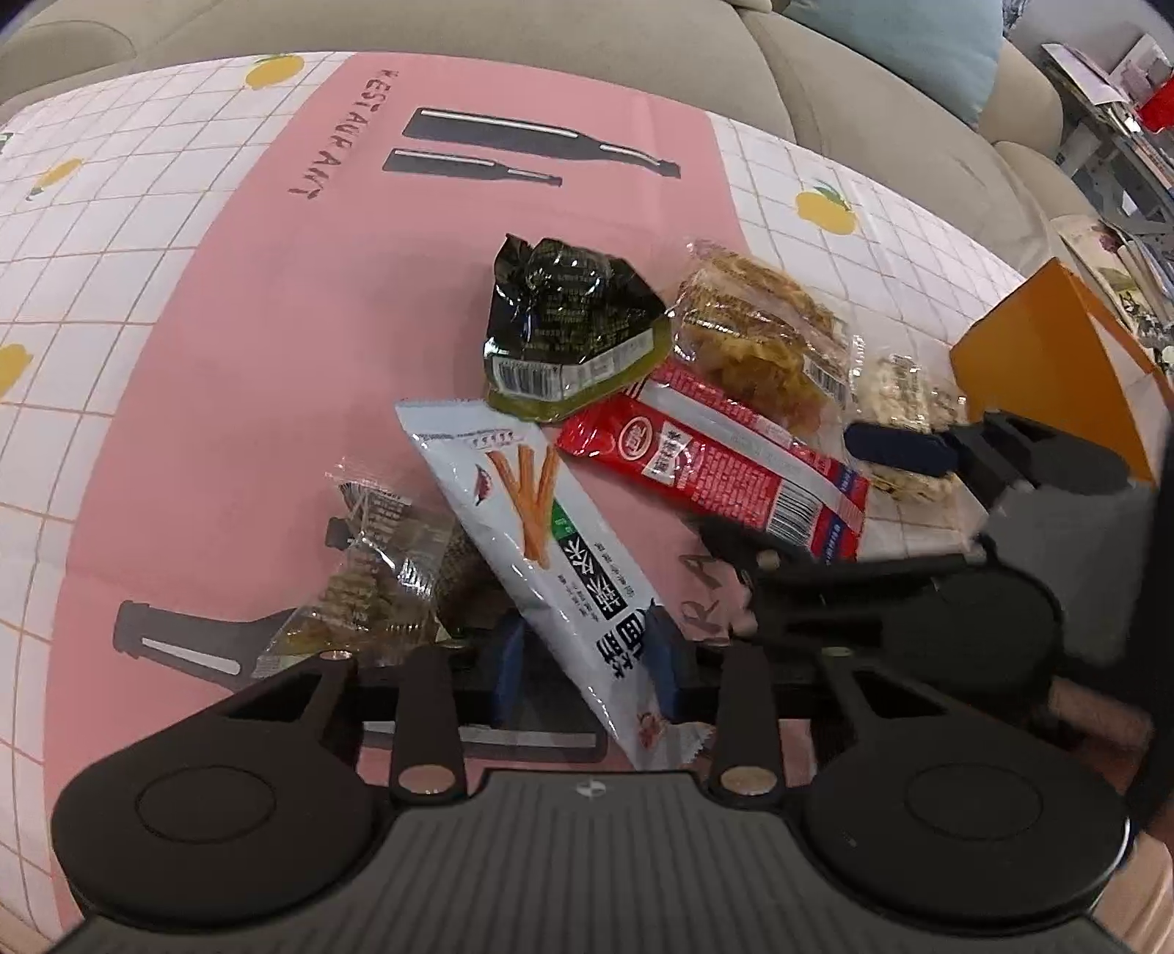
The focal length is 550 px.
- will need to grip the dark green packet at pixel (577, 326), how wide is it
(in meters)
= 0.071
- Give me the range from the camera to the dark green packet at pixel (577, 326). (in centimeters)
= 20.4
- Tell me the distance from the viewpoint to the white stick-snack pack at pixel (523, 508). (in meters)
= 0.153
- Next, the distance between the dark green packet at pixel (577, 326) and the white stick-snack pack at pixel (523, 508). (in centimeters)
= 8.6
